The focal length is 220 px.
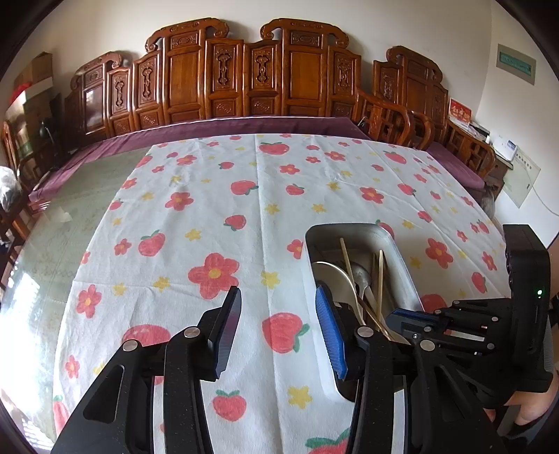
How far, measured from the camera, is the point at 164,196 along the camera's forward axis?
37.9cm

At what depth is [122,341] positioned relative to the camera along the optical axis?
0.628 feet

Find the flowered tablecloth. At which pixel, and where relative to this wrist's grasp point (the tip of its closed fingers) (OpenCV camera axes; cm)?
[244,196], offset (-6.3, -11.1, 25.5)

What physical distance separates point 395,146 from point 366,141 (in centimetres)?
12.6

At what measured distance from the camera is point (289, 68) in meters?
0.938

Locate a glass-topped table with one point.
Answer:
[87,196]

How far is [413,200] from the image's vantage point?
0.418 m

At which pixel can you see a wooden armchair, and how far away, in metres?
[391,119], 0.784 metres

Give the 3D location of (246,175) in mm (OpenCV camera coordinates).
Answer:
(-68, -130, 433)

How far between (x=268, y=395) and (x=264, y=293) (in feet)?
0.409

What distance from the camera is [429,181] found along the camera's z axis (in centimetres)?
49.5

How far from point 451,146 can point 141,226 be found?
1832 millimetres

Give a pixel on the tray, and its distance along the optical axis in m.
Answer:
[398, 260], 0.240 m

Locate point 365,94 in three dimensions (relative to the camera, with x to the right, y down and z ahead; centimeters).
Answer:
(48.1, -79.9, 93.7)

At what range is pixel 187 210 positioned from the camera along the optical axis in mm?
353

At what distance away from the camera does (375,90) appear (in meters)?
1.024

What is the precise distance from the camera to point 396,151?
608mm

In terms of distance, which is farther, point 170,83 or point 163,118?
point 163,118

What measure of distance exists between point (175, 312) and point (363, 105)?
1311 mm

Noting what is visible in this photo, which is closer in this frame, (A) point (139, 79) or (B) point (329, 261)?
(B) point (329, 261)

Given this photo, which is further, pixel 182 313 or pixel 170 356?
pixel 182 313
